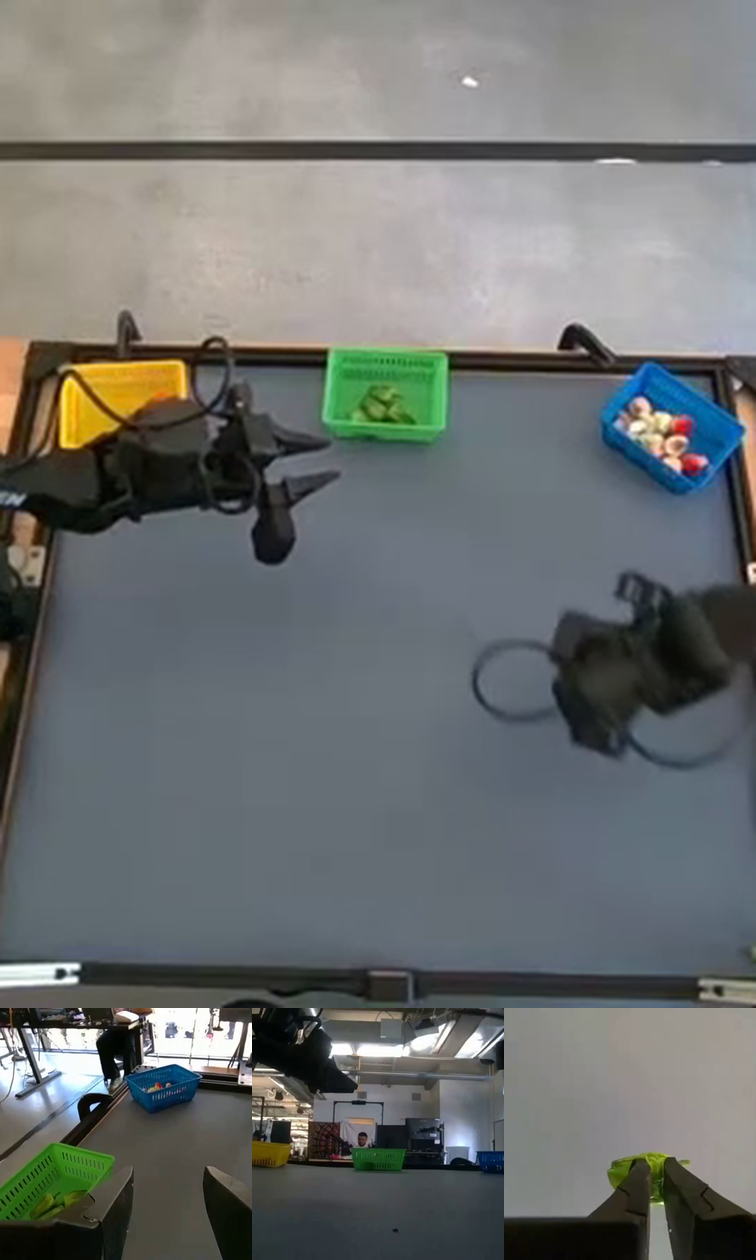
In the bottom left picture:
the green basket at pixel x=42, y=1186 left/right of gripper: Left
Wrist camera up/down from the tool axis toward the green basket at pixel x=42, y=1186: Down
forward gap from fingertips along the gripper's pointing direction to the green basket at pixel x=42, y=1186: 7.5 inches
